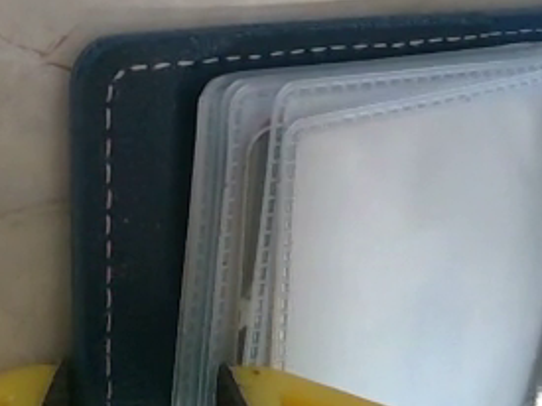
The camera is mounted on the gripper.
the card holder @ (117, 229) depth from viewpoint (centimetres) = 8
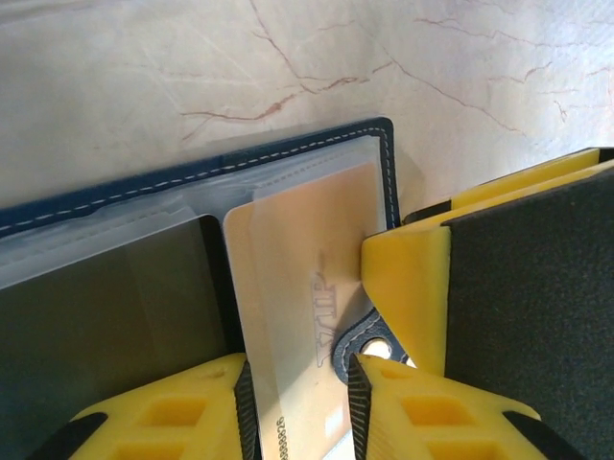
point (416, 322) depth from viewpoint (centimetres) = 8
